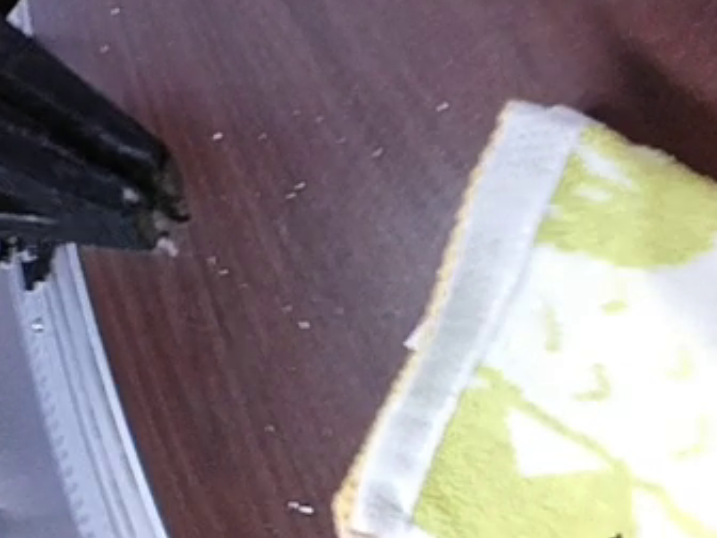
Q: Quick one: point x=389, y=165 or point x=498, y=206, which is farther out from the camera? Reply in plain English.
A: Comparing point x=498, y=206 with point x=389, y=165, the object at greater depth is point x=389, y=165.
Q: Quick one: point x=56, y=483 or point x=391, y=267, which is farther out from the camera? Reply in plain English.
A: Measured from the camera, the farther of point x=391, y=267 and point x=56, y=483 is point x=56, y=483.
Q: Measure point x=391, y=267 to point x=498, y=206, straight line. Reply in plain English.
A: Taking depth into account, point x=391, y=267 and point x=498, y=206 are 6.5 cm apart.
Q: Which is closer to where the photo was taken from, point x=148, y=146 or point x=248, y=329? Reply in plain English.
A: Of the two, point x=148, y=146 and point x=248, y=329, the one nearest the camera is point x=148, y=146.
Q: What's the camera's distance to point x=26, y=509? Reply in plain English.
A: Relative to the camera, point x=26, y=509 sits at a depth of 54.9 cm.
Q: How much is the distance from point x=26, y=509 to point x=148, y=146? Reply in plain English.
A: Going straight from point x=26, y=509 to point x=148, y=146 covers 56.8 cm.
